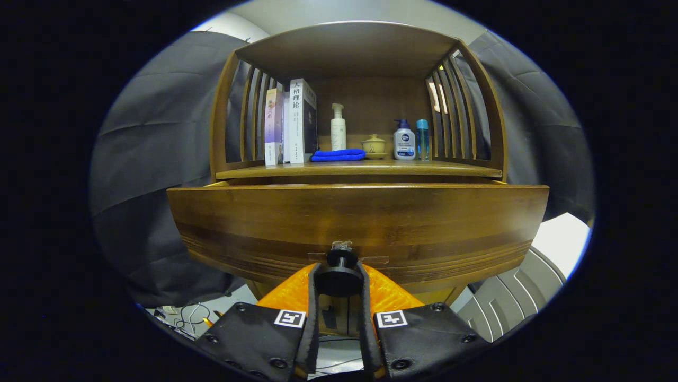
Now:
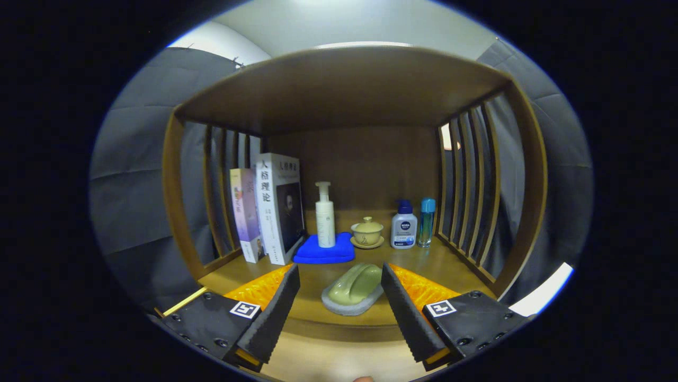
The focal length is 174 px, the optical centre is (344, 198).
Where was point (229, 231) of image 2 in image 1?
[254, 142]
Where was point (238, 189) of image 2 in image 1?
[272, 101]
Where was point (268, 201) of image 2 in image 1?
[297, 107]
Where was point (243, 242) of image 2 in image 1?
[268, 144]
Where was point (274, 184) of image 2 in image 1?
[303, 97]
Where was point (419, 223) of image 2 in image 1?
[417, 138]
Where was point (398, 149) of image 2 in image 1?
[395, 91]
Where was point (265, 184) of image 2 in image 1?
[296, 96]
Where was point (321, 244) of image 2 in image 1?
[334, 150]
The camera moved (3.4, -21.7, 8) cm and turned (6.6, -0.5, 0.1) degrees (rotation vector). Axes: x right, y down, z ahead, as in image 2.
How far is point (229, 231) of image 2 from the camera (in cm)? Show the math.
Match in image 1: (254, 142)
Lens distortion: too large to triangulate
Depth by eye ~ 33.7 cm
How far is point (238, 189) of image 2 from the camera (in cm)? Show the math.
Match in image 1: (272, 101)
Lens distortion: too large to triangulate
Depth by eye ~ 30.4 cm
